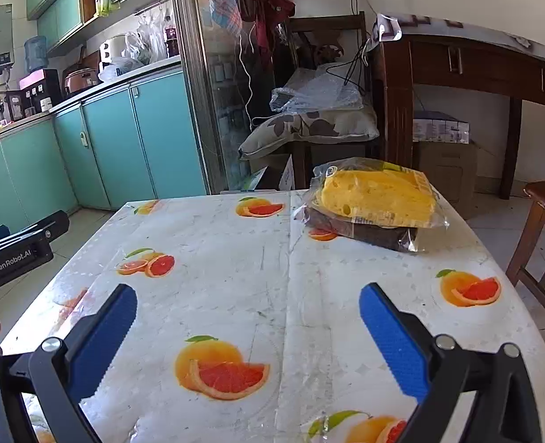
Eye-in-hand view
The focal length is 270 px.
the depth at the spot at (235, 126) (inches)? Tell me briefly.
Relative to the camera, the spot at (235, 126) sits at a depth of 36.8 in.

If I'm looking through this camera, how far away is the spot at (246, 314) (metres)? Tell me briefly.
Measured from the camera, the spot at (246, 314) is 0.223 m away.

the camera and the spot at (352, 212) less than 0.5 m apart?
Yes.

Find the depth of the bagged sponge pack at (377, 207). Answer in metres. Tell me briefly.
The bagged sponge pack at (377, 207) has a depth from the camera of 0.256 m.

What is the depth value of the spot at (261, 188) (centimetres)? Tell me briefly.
Seen from the camera, the spot at (261, 188) lies at a depth of 85.3 cm.

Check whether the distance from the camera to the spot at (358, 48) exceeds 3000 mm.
No.

